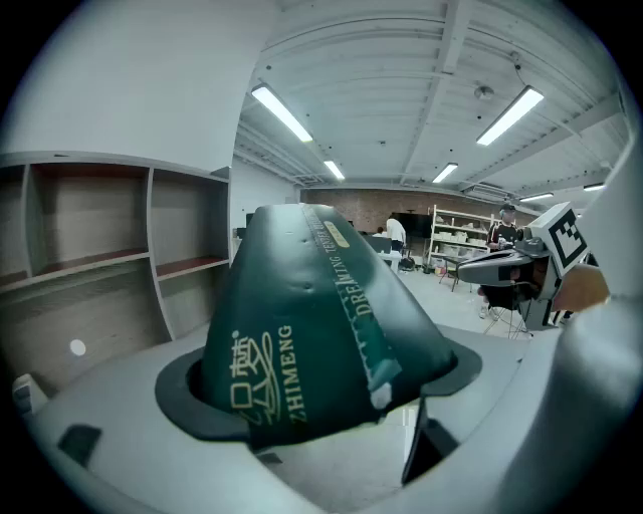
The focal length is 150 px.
From the lens, the spot at pixel column 230, row 145 is about 0.53 m away.
The depth of the spot at pixel column 318, row 155 is 3.21 m.
In this photo, of the spot at pixel column 240, row 212 and the spot at pixel column 308, row 180, the one closer to the camera is the spot at pixel column 240, row 212.
